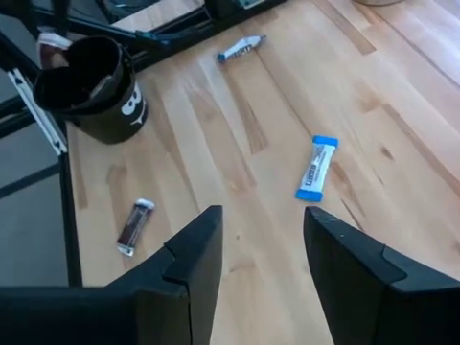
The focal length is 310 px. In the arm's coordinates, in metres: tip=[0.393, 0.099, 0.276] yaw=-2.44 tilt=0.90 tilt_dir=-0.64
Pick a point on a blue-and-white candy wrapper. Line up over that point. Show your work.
Blue-and-white candy wrapper: at (325, 143)
Where the gripper would land: (322, 308)
Offset right in the picture: about 0.030 m
Offset up in the picture: about 0.204 m
Picture right, in the arm's axes = (cos(yaw), sin(yaw)) = (cos(-2.44), sin(-2.44)) = (-0.764, -0.645)
Picture up, in the arm's axes = (-sin(yaw), cos(yaw)) = (0.645, -0.764)
Move = offset right * picture right + offset up * picture up = 0.030 * (-0.764, -0.645) + 0.204 * (0.645, -0.764) = (0.109, -0.175) m
New position = tip + move = (0.393, 0.099) + (0.109, -0.175) = (0.502, -0.076) m
Length of the move = sqrt(0.109^2 + (-0.175)^2) = 0.206 m
Lined up before moving (within 0.02 m)? 0.206 >= 0.02, so no
